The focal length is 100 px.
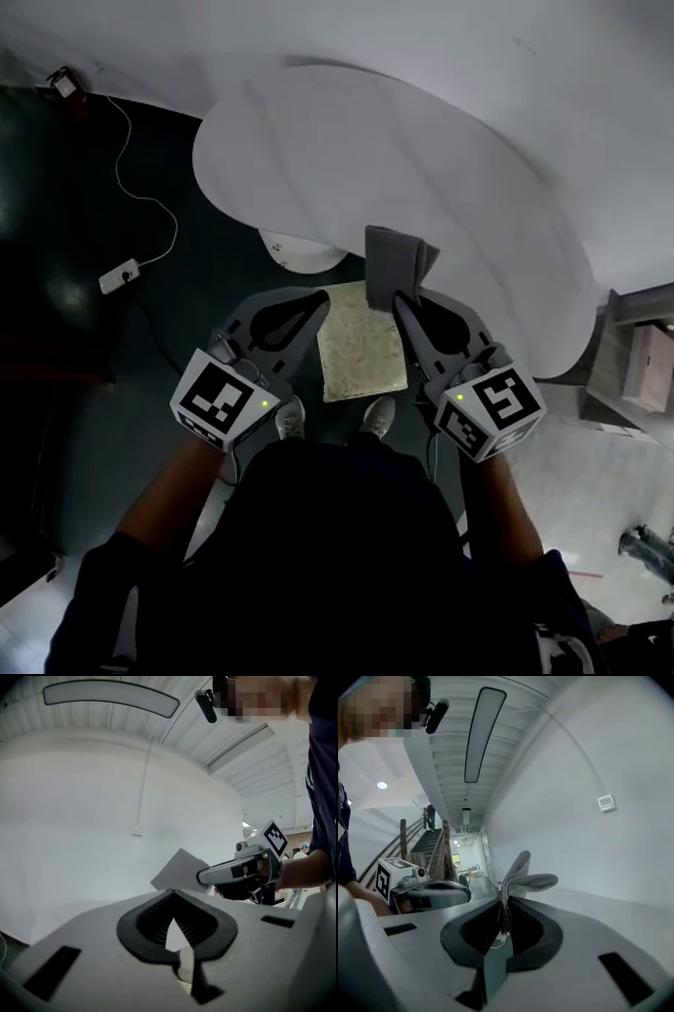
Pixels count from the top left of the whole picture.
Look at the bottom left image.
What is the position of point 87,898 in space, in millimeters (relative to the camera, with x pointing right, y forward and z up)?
(-605, 579, -404)

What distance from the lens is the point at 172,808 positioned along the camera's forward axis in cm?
95.4

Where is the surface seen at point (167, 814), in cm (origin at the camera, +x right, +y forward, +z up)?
(-0.4, 92.1, 27.9)

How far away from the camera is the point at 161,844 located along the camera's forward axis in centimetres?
87.1

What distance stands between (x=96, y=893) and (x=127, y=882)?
0.817ft

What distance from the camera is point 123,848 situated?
0.73 m

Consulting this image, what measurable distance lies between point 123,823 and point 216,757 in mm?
1626

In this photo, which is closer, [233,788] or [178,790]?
[178,790]

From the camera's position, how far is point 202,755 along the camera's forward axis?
1.15 metres

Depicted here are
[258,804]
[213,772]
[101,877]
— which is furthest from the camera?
[258,804]

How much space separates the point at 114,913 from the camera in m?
0.06

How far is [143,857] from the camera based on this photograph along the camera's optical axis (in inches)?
31.32

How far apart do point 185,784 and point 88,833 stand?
3.626 feet

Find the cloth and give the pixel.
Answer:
(177,871)

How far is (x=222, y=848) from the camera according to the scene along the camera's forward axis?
4.133 ft

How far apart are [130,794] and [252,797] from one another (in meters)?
2.84

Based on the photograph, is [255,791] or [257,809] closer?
[255,791]

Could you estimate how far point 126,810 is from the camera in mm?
758
